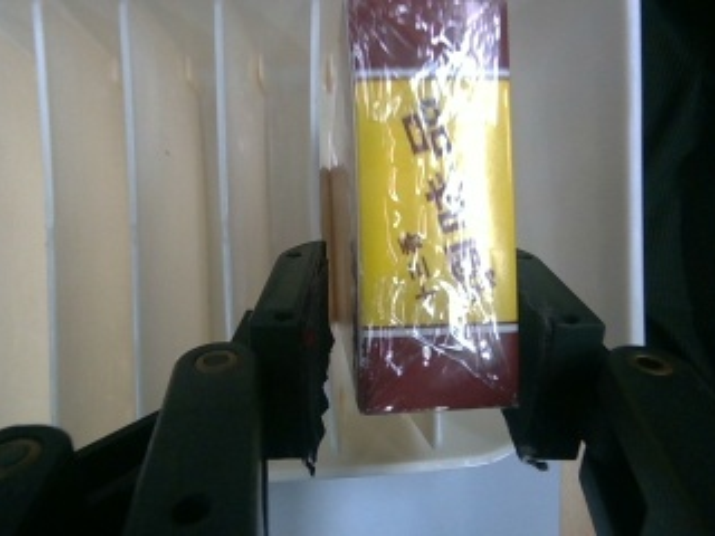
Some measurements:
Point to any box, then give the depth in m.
column 434, row 224, 0.072 meters
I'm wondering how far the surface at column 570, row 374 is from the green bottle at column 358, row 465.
I can't see the green bottle here.
